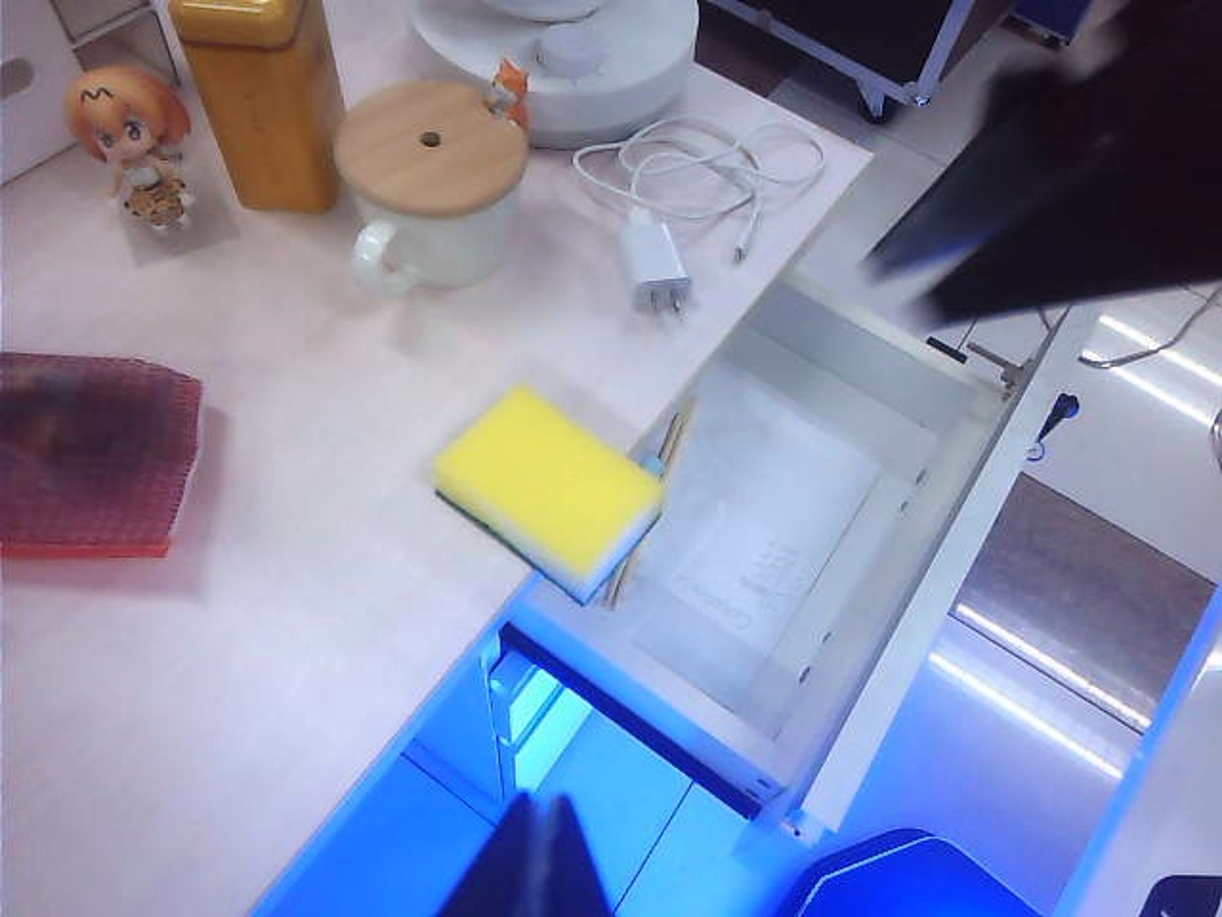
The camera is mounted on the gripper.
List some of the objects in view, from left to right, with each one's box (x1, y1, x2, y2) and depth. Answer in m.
- white drawer: [0, 0, 80, 181]; 0.513 m
- red mesh pouch: [0, 353, 202, 558]; 0.423 m
- orange-haired anime figurine: [63, 65, 191, 231]; 0.462 m
- yellow tin canister: [170, 0, 344, 212]; 0.467 m
- wooden lid: [336, 80, 527, 218]; 0.479 m
- white mug: [351, 187, 517, 298]; 0.480 m
- white round device: [409, 0, 699, 149]; 0.577 m
- yellow sponge: [433, 386, 663, 602]; 0.433 m
- small fox figurine: [485, 59, 529, 132]; 0.497 m
- white drawer: [510, 296, 1096, 829]; 0.690 m
- white cable: [573, 117, 825, 262]; 0.615 m
- wooden chopstick: [605, 399, 695, 608]; 0.690 m
- white charger: [621, 206, 691, 311]; 0.524 m

